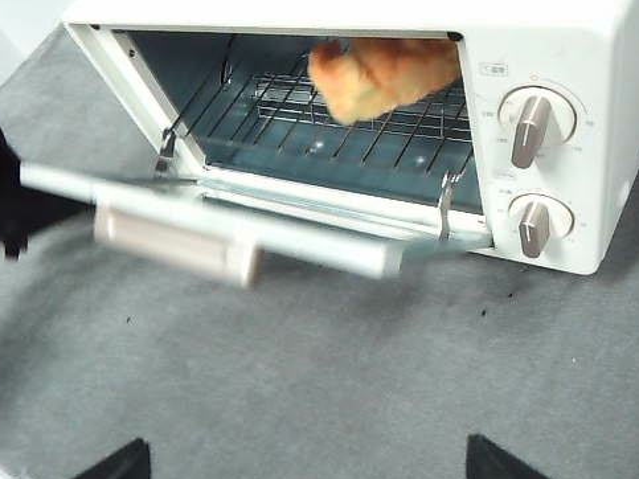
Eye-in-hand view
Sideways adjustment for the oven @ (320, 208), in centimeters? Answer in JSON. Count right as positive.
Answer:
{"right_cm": 1.1}
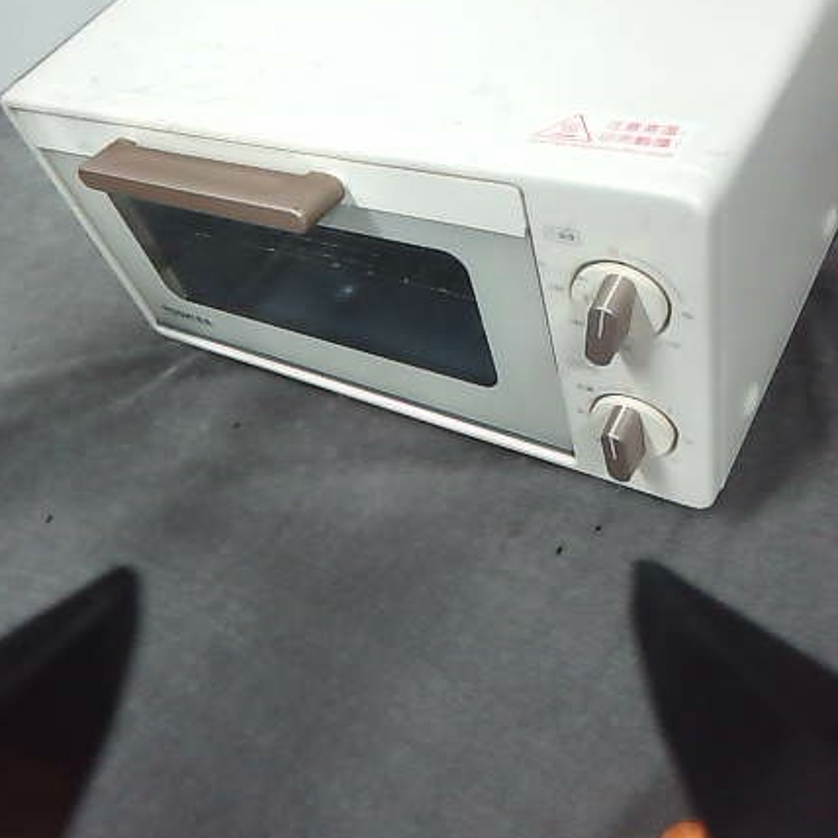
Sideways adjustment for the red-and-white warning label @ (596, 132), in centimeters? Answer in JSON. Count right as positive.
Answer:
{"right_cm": 7.2}
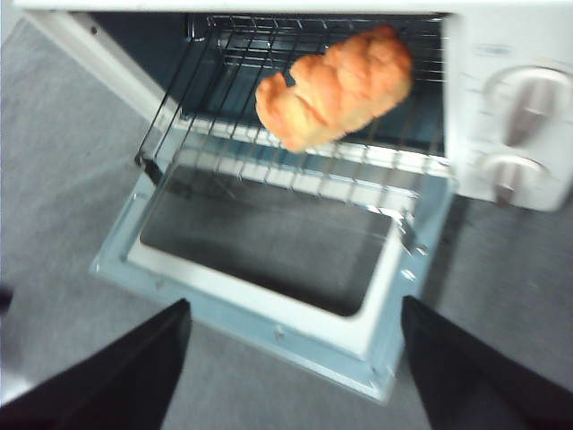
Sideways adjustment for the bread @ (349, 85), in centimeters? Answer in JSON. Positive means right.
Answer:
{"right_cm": 3.5}
